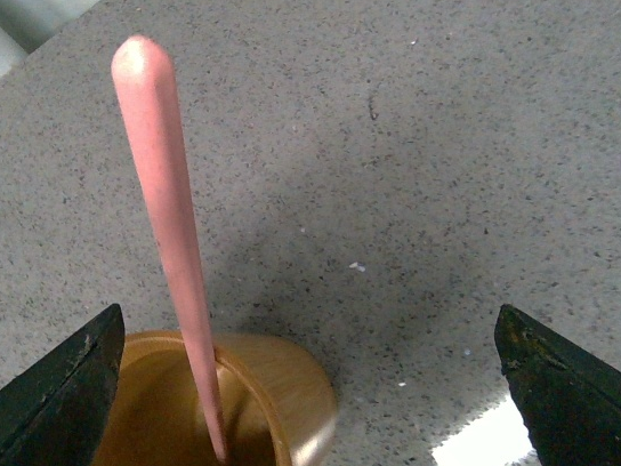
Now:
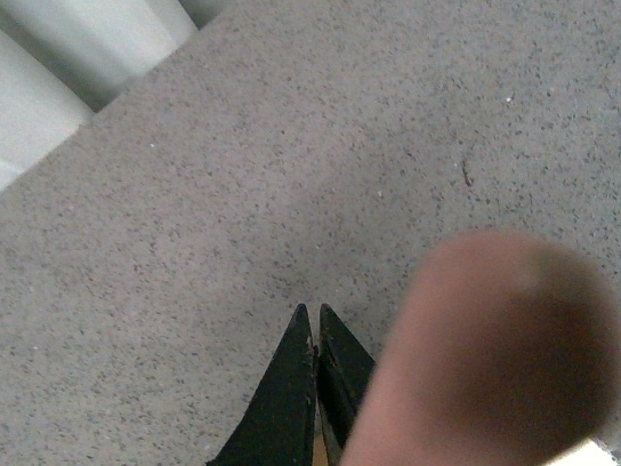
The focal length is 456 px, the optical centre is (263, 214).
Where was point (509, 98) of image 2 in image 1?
[414, 41]
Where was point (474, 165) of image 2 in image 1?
[379, 101]
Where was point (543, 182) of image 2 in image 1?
[438, 116]
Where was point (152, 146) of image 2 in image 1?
[83, 86]
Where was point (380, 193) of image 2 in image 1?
[294, 127]
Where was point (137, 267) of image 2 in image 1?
[66, 200]
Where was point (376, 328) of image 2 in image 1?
[285, 248]
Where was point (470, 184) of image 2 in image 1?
[375, 118]
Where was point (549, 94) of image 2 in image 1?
[448, 38]
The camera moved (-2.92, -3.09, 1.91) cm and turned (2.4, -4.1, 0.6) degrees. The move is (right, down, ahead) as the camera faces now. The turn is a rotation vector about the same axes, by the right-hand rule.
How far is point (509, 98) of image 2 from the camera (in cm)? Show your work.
Same point in image 1: (414, 41)
Lens distortion: small
Corrected for the turn = (414, 41) rotated by (-2.4, 4.1, -0.6) degrees = (447, 57)
Disparity in x = 447 - 509 = -62 px
Pixels from centre = 447 - 263 = 184 px
Depth = (focal length * move right - pixels from centre * move ahead) / disparity = (456 * (-2.92) - 184 * 1.91) / (-62) = (-1331.52 - 351.44) / (-62) = -1682.96 / (-62) = 27.1 cm
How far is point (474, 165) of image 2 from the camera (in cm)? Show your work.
Same point in image 1: (379, 101)
Lens distortion: small
Corrected for the turn = (379, 101) rotated by (-2.4, 4.1, -0.6) degrees = (412, 118)
Disparity in x = 412 - 474 = -62 px
Pixels from centre = 412 - 263 = 149 px
Depth = (focal length * move right - pixels from centre * move ahead) / disparity = (456 * (-2.92) - 149 * 1.91) / (-62) = (-1331.52 - 284.59) / (-62) = -1616.11 / (-62) = 26.1 cm
